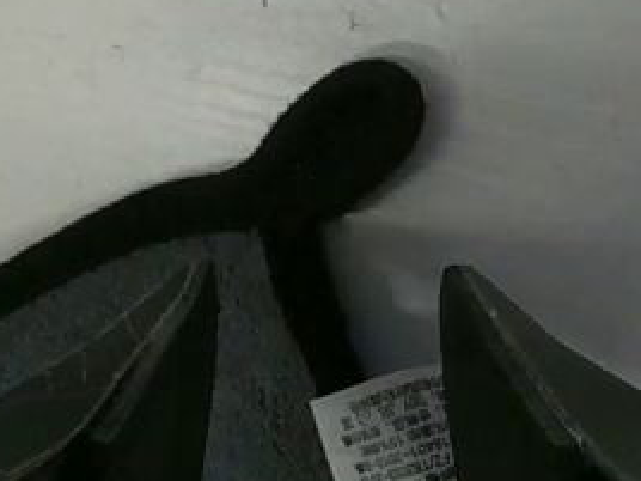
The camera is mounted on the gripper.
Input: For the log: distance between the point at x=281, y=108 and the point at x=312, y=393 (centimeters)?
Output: 5.0cm
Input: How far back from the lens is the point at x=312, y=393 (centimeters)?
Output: 16.8cm
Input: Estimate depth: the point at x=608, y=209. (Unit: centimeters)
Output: 14.2cm
